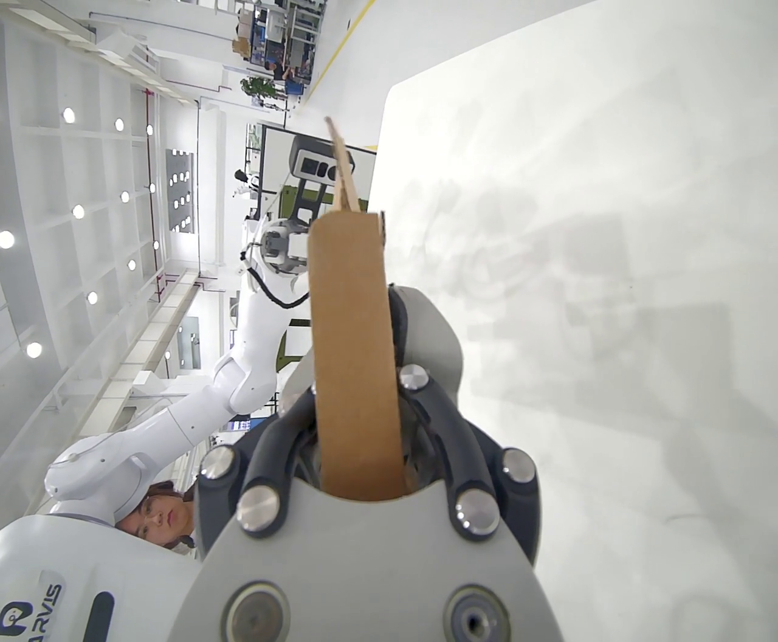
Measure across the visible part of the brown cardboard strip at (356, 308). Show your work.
Physical size ≈ 2.3 cm
Edge pixels: (311, 313), (389, 305)
Size in pixels = √((389 - 311)² + (313 - 305)²) = 78 px
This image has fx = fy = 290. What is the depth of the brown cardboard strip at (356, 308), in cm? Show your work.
Distance = focal length × physical size / size in pixels = 290 × 2.3 / 78 = 8.6 cm
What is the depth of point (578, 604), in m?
0.197
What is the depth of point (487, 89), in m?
0.306
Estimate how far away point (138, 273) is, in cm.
559.0
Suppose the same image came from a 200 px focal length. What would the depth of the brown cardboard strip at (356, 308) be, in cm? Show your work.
Distance = focal length × physical size / size in pixels = 200 × 2.3 / 78 = 5.9 cm
